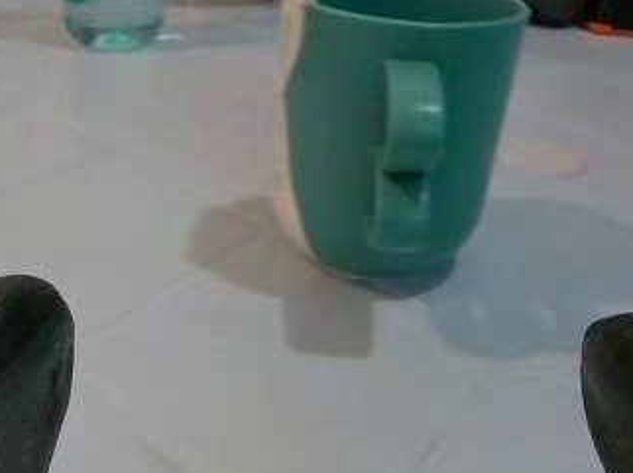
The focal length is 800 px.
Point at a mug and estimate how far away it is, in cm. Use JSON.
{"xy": [398, 61], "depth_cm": 22.8}
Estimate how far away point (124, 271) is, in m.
0.286
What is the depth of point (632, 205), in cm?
36.1
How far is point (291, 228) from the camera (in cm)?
28.8
